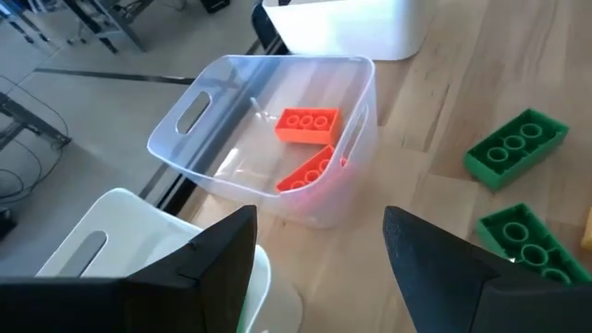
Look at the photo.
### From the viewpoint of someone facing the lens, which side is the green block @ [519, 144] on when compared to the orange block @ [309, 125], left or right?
left

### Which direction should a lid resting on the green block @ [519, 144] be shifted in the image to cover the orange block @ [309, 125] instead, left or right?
left

